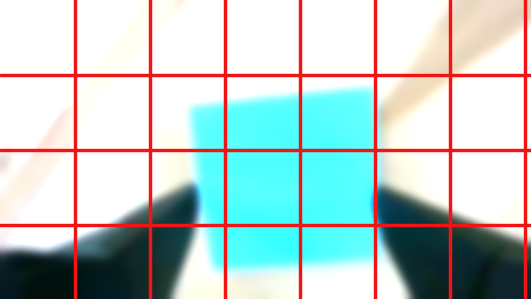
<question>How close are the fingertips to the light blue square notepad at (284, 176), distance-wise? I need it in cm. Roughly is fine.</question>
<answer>1 centimetre</answer>
